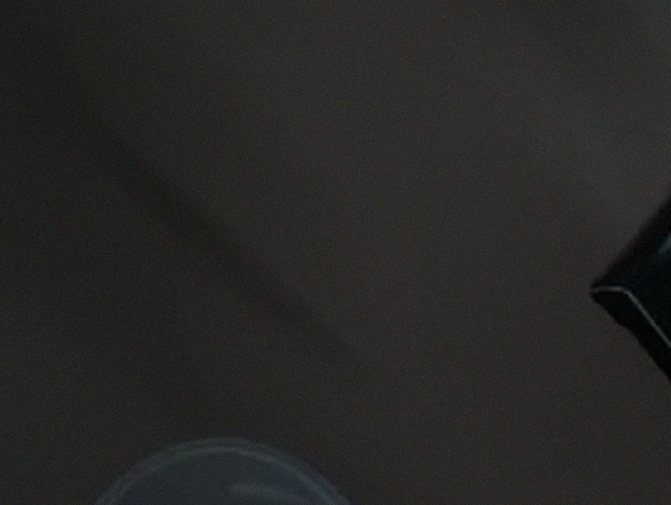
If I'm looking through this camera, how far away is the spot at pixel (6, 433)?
About 40.3 cm.

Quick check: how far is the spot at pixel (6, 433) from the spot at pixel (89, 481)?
About 3.7 cm.

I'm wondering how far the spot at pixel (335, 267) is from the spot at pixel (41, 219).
About 12.9 cm.

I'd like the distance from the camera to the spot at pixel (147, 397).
About 42.4 cm.

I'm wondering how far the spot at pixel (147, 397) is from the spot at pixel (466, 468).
About 15.8 cm.

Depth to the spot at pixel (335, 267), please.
About 46.6 cm.

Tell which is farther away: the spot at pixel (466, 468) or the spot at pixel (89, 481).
The spot at pixel (466, 468).

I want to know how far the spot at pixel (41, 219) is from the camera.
About 42.4 cm.

